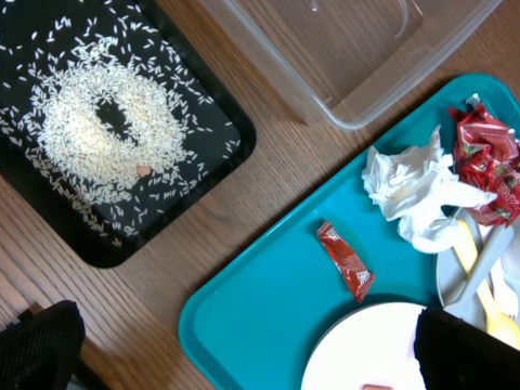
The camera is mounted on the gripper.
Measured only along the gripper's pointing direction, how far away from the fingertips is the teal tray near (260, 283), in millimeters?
Estimated 209 mm.
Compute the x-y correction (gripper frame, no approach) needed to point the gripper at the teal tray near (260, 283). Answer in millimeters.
Move the gripper 11 mm right and 163 mm down.
